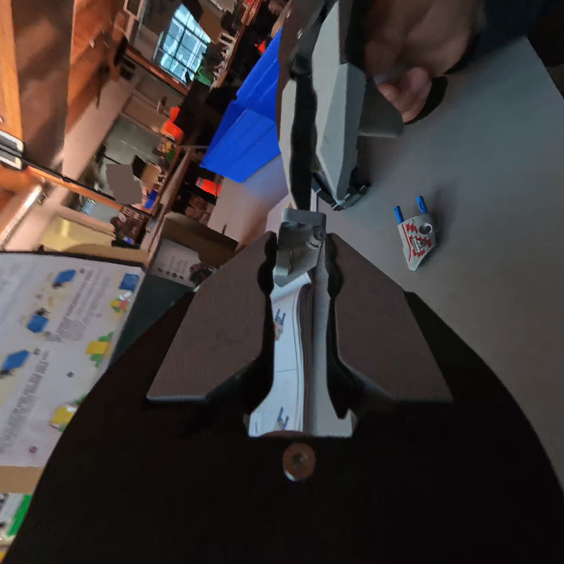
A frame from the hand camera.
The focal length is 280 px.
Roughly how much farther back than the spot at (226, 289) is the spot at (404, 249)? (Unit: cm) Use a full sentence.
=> Along the optical axis, the spot at (404, 249) is offset behind the spot at (226, 289) by 10.9 centimetres.
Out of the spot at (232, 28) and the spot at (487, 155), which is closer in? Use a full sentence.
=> Of the spot at (232, 28) and the spot at (487, 155), the camera is closer to the spot at (487, 155).
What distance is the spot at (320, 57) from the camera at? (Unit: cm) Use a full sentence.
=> The spot at (320, 57) appears at a camera distance of 14.9 centimetres.
